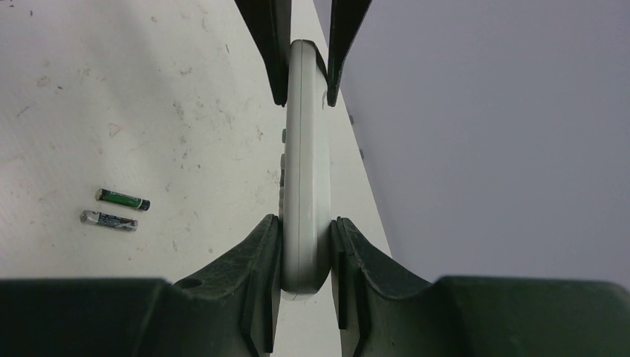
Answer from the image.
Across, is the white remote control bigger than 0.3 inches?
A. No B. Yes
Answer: B. Yes
